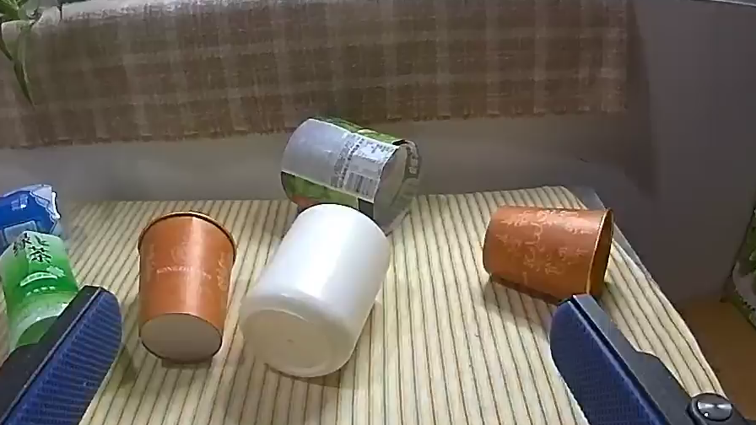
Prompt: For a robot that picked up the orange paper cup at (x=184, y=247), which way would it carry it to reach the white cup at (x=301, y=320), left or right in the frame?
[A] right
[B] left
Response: A

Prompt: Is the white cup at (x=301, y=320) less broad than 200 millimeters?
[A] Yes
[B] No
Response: A

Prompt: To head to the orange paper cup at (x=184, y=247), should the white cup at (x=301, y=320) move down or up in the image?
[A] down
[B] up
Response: B

